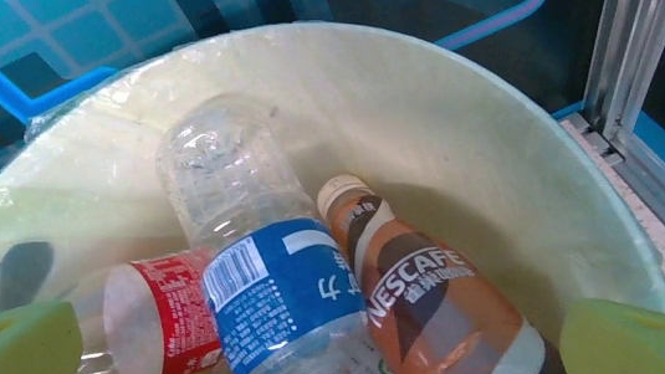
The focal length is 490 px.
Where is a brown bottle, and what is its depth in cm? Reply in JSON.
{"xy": [446, 326], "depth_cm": 18.4}
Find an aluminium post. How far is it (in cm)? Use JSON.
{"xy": [645, 27], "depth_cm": 39.0}
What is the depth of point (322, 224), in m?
0.222
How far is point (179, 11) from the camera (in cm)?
29.6
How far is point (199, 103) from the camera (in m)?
0.247
